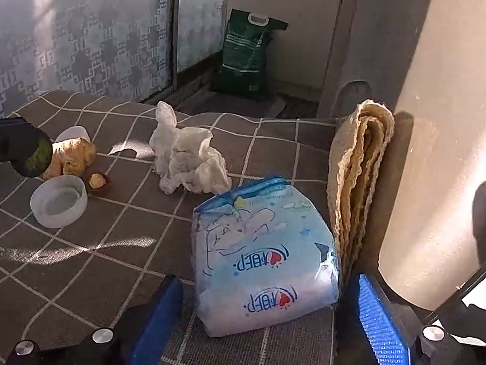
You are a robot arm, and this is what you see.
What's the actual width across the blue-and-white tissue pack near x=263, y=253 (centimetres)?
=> About 5.5 cm
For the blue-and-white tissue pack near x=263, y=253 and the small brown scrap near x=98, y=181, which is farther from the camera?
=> The small brown scrap
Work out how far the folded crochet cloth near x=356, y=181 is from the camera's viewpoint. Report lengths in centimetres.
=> About 14.8 cm
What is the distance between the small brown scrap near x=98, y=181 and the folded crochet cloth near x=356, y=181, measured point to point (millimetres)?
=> About 157 mm
